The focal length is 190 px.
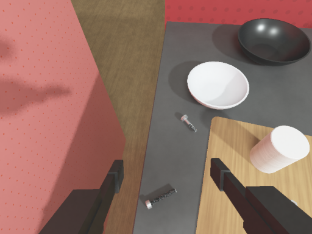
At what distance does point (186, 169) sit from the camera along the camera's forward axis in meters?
0.314

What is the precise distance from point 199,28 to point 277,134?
374 millimetres

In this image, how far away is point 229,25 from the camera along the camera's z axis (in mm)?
518

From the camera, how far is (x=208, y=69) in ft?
1.320

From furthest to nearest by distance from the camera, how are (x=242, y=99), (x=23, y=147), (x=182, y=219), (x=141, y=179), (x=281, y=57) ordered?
(x=281, y=57)
(x=23, y=147)
(x=242, y=99)
(x=141, y=179)
(x=182, y=219)

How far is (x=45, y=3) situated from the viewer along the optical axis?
0.435m

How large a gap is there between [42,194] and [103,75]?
1355 mm

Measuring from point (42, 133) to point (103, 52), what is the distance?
1576 millimetres

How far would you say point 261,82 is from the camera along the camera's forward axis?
0.407 meters

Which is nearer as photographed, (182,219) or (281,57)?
(182,219)

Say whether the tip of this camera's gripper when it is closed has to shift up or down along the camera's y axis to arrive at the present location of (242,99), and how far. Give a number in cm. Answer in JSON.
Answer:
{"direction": "up", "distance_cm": 7.7}

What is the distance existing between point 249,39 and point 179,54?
0.185 metres

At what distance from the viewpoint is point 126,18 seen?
216.1 cm

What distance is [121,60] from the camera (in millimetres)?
1797

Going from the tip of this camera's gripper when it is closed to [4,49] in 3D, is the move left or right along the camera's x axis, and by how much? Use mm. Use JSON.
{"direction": "left", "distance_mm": 291}

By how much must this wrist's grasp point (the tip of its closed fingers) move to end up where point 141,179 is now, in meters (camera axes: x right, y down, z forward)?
(-0.033, 0.059, 0.150)

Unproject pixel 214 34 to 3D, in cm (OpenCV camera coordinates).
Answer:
(15.8, -22.0, 49.7)

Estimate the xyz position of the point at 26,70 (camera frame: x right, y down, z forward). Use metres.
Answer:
(-0.279, -0.100, 0.399)

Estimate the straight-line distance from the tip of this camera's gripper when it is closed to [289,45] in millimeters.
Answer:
474

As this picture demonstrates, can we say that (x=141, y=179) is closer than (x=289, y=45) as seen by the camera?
Yes

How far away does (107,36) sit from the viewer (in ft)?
6.559

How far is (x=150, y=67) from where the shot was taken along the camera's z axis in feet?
5.707

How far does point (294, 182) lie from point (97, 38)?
2120mm

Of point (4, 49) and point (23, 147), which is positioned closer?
point (4, 49)

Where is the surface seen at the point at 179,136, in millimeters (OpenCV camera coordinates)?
(43, 36, 346)

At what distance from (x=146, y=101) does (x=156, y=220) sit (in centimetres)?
129.9

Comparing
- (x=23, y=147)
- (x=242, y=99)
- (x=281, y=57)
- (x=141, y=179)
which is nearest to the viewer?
(x=141, y=179)
